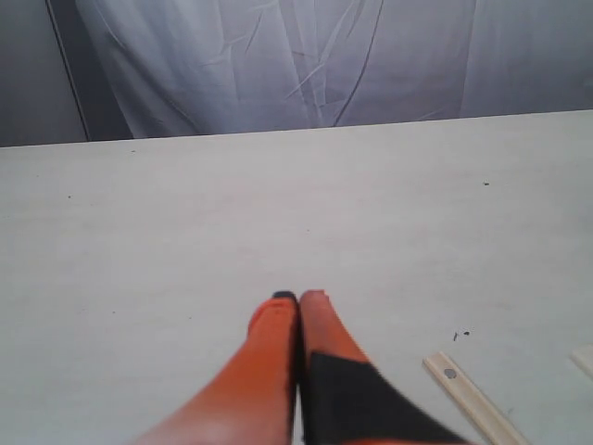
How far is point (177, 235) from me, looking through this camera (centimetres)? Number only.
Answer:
47
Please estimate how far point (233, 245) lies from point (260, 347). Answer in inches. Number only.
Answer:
14
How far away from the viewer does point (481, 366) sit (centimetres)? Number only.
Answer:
32
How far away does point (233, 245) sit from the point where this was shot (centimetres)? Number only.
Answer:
45
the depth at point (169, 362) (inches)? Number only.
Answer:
13
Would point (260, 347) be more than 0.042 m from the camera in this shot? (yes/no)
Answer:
yes
